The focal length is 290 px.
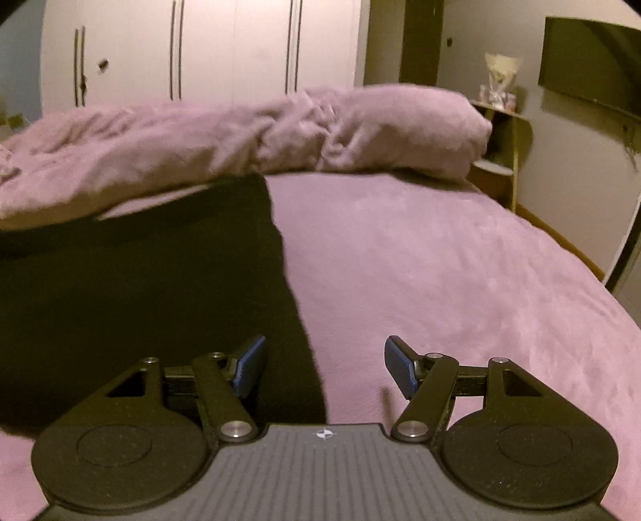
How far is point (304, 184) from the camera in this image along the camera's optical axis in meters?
0.49

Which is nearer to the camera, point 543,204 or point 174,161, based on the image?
point 174,161

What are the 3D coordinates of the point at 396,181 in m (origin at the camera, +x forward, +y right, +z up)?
(0.514, 0.134, 0.166)

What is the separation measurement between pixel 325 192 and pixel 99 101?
215.0cm

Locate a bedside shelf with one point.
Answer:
[504,152]

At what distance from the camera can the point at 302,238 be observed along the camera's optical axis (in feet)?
1.11

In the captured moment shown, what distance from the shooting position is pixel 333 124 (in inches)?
21.26

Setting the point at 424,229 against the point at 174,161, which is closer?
the point at 424,229

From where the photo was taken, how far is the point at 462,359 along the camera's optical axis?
0.20 meters

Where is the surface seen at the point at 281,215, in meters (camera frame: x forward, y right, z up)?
(0.389, -0.054, 0.077)

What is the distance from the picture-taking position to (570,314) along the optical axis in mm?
243

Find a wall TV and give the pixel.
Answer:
(592, 60)

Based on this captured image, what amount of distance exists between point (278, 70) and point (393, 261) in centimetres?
192.9

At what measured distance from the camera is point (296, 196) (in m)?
0.44

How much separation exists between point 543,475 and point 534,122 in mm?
2269

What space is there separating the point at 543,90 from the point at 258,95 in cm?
194.2

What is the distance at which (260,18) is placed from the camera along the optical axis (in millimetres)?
1410

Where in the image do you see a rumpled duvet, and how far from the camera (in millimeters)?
(240, 132), 494 millimeters

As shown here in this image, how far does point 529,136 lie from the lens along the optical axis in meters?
1.54

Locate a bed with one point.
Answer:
(440, 261)

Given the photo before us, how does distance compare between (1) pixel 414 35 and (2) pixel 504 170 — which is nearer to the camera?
(2) pixel 504 170
